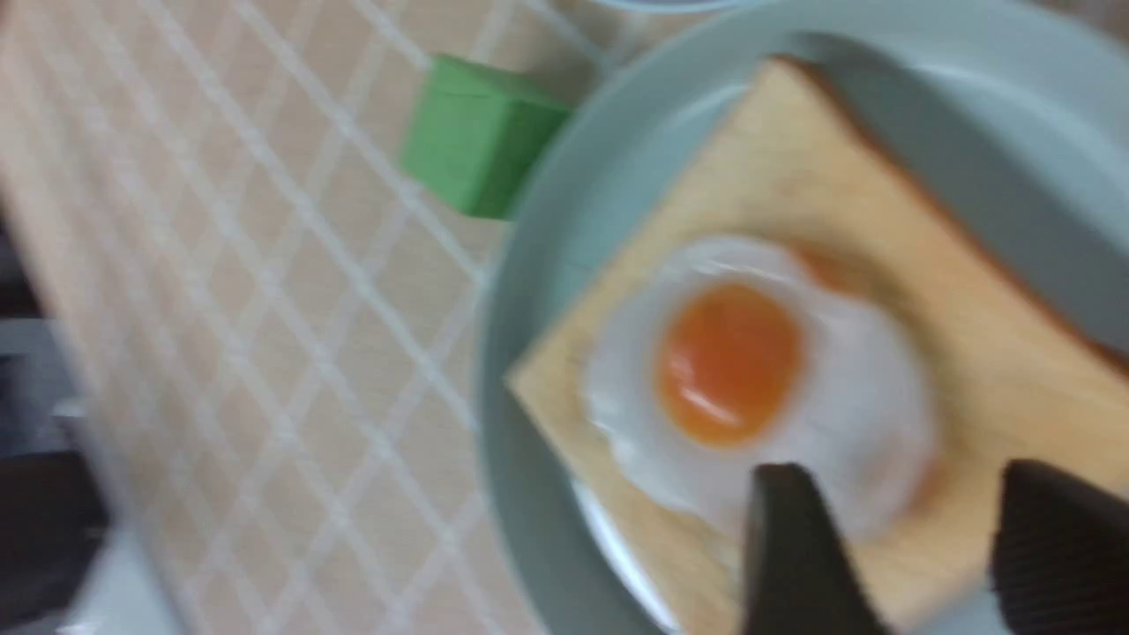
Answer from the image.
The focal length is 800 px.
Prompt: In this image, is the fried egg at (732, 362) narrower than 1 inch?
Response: No.

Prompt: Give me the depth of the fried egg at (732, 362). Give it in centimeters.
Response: 18.1 centimeters, roughly.

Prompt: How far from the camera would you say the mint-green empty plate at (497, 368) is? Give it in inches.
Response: I'd estimate 9.5 inches.

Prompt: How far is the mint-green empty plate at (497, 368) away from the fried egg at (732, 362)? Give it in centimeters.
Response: It's about 8.4 centimeters.

